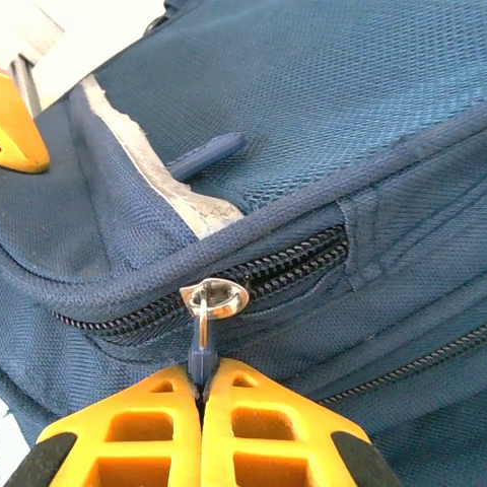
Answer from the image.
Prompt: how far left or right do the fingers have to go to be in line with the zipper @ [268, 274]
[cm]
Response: It's 1.4 cm right.

